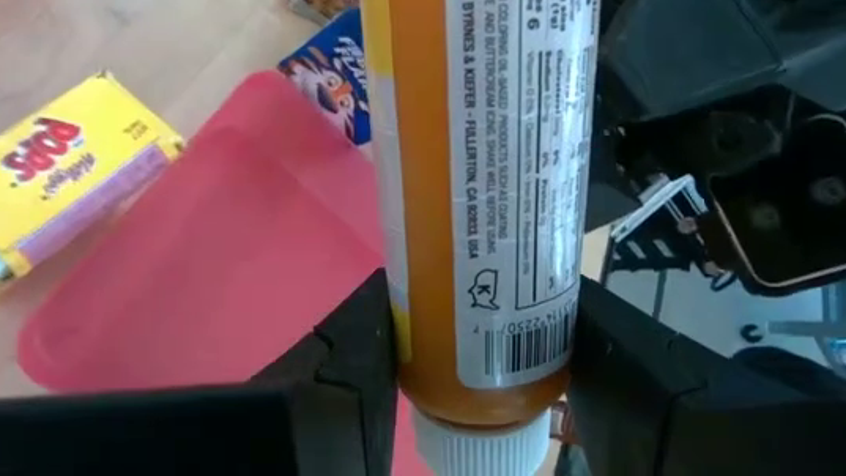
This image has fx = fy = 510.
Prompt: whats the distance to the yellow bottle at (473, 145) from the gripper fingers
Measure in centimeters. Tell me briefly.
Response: About 5.0 centimetres straight-line.

